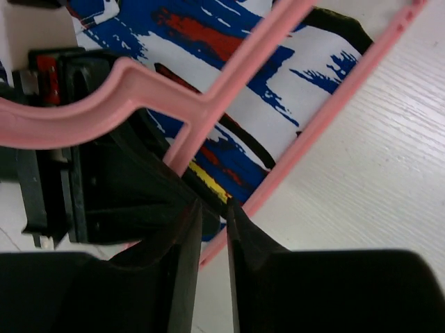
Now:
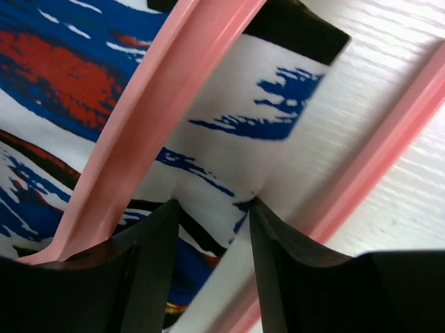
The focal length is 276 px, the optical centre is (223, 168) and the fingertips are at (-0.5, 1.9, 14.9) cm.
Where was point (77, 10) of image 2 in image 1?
[225, 10]
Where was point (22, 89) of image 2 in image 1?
[187, 43]
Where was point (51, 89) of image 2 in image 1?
[208, 45]
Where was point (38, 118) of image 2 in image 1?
[196, 59]
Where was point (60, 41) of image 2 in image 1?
[210, 25]
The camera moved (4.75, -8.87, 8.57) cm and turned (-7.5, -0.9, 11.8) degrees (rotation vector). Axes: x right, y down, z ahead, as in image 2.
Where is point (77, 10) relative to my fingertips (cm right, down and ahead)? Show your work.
Same point in image 1: (225, 10)
Lens distortion: small
Corrected for the turn = (225, 10) rotated by (7.5, 0.9, -11.8) degrees = (191, -39)
Parallax in x = 191 - 77 = 114 px
Pixels from centre = 191 - 223 = -32 px
Depth = (focal length * move right - pixels from centre * move ahead) / parallax = (276 * 4.75 - (-32) * 8.57) / 114 = (1311 - (-274.24)) / 114 = 1585.24 / 114 = 13.9 cm
Right of the camera ~ -7.5 cm
Down from the camera ~ -8.1 cm
Offset = (right, down, depth) - fingertips = (-7.5, -8.1, 13.9) - (-0.5, 1.9, 14.9) = (-7.0, -10.0, -1.0) cm
Would closing now pinch that exact spot? no
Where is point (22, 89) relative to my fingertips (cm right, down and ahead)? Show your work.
Same point in image 1: (187, 43)
Lens distortion: small
Corrected for the turn = (187, 43) rotated by (7.5, 0.9, -11.8) degrees = (159, 8)
Parallax in x = 159 - 22 = 137 px
Pixels from centre = 159 - 223 = -64 px
Depth = (focal length * move right - pixels from centre * move ahead) / parallax = (276 * 4.75 - (-64) * 8.57) / 137 = (1311 - (-548.48)) / 137 = 1859.48 / 137 = 13.6 cm
Right of the camera ~ -10.1 cm
Down from the camera ~ -4.0 cm
Offset = (right, down, depth) - fingertips = (-10.1, -4.0, 13.6) - (-0.5, 1.9, 14.9) = (-9.6, -5.9, -1.3) cm
Would closing now pinch that exact spot? no
